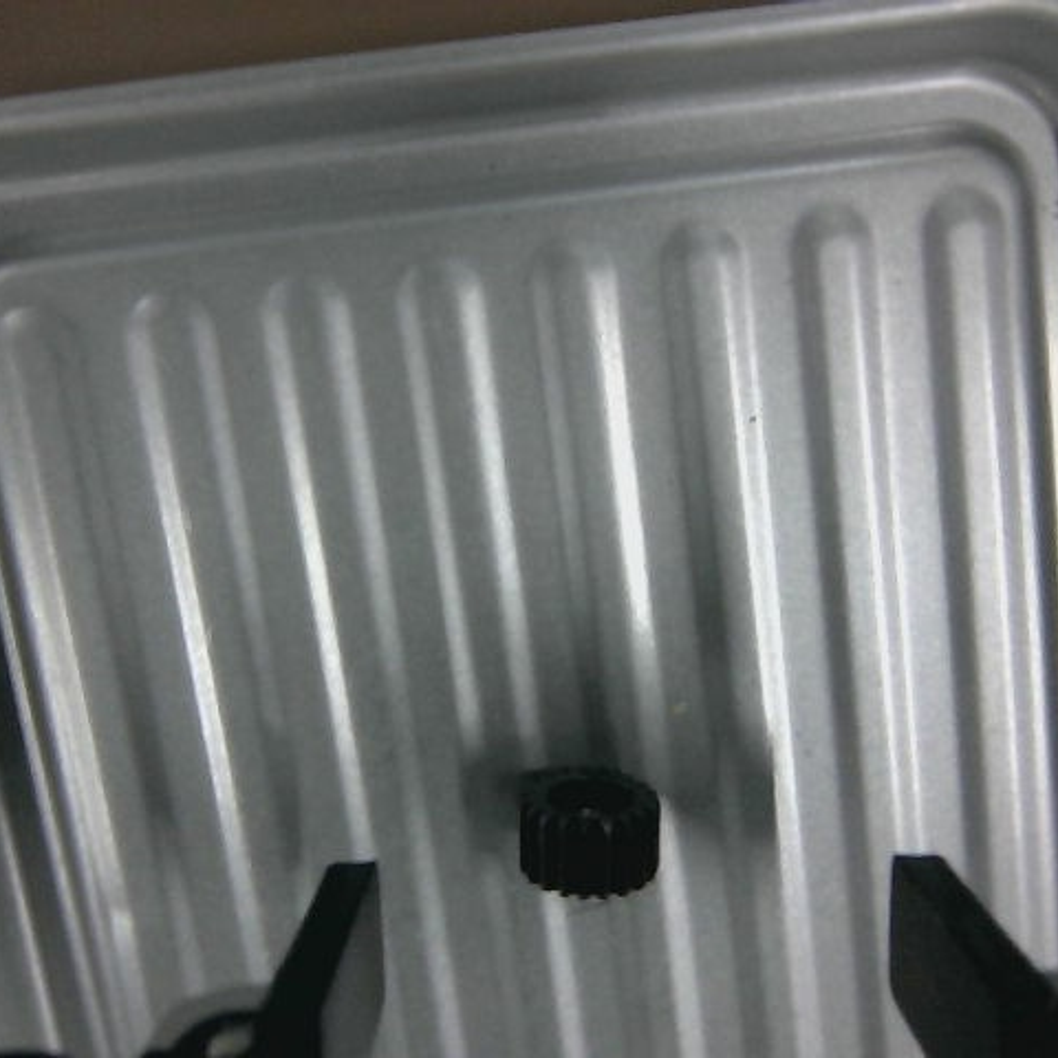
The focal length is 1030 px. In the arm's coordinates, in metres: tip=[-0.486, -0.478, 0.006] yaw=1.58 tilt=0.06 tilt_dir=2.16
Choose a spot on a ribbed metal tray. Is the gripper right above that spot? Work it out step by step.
Ribbed metal tray: at (505, 111)
Where the gripper would land: (630, 898)
Error right in the image ≈ -0.016 m
Error up in the image ≈ 0.119 m
Image right, in the arm's axes = (cos(yaw), sin(yaw)) = (cos(1.58), sin(1.58)) = (-0.009, 1.000)
Image up, in the arm's axes = (-sin(yaw), cos(yaw)) = (-1.000, -0.009)
Move = error right × image right + error up × image up = -0.016 × (-0.009, 1.000) + 0.119 × (-1.000, -0.009) = (-0.119, -0.017) m
New position = tip + move = (-0.486, -0.478) + (-0.119, -0.017) = (-0.605, -0.495) m
Distance to move = √((-0.119)² + (-0.017)²) = 0.120 m
Lined up (within 0.02 m)? 0.120 ≥ 0.02, so no
